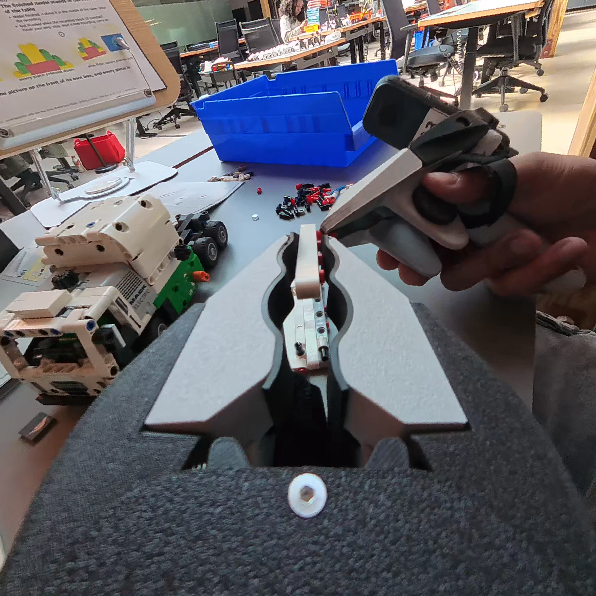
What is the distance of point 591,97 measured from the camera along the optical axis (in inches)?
22.74

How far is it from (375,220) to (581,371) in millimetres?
308

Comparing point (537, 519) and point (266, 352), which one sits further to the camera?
point (266, 352)

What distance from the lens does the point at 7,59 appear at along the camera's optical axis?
0.400 metres

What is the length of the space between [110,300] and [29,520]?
0.161 meters

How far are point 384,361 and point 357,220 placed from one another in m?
0.106

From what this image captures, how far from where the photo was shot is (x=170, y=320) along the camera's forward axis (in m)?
0.254

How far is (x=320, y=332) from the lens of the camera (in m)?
0.226

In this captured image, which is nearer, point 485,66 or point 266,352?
point 266,352

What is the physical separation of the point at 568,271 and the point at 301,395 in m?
0.172

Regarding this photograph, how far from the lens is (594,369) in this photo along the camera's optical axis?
317mm

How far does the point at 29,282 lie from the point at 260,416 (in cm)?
40.2

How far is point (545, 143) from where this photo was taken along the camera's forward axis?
201.1 centimetres

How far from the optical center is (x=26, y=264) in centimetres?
37.6

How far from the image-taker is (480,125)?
6.43 inches

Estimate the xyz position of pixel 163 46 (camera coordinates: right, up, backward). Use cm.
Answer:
(-172.3, 326.6, -394.1)

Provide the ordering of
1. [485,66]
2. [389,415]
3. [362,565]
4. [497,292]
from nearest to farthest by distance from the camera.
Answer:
[362,565] < [389,415] < [497,292] < [485,66]

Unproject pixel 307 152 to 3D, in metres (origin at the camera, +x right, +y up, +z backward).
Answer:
(0.016, 0.224, -0.465)

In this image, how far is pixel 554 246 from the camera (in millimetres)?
170

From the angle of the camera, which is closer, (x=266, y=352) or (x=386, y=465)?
(x=386, y=465)

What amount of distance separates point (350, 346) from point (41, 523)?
65 mm

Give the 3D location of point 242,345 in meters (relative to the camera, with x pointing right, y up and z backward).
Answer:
(-0.014, -0.012, -0.084)

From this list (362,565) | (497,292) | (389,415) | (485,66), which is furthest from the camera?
(485,66)
